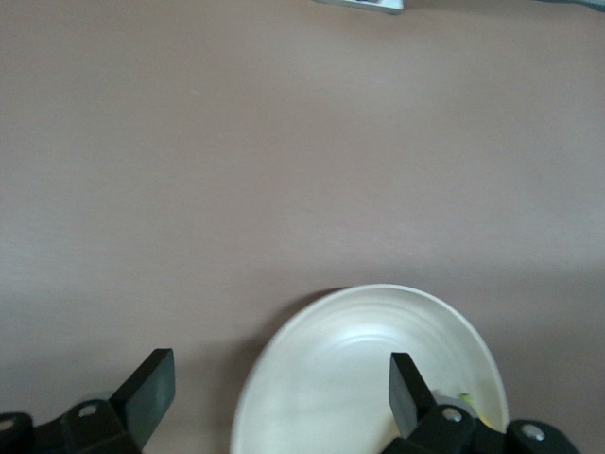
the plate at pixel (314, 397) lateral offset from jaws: right 0.6in
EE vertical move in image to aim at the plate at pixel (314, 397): down
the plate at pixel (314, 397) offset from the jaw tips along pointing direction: 3.1in
